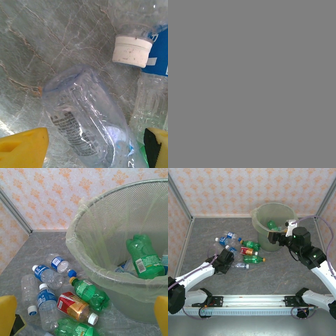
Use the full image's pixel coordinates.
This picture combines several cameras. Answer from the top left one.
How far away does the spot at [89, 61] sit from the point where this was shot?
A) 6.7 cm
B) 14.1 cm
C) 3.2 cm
B)
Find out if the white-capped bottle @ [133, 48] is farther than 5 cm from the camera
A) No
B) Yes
B)
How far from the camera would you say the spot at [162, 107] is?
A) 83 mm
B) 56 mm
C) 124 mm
C)
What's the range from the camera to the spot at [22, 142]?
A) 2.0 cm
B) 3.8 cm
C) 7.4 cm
C)
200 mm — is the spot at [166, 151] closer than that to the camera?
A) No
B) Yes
B)
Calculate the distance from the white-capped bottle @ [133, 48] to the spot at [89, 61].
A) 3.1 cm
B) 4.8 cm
B)
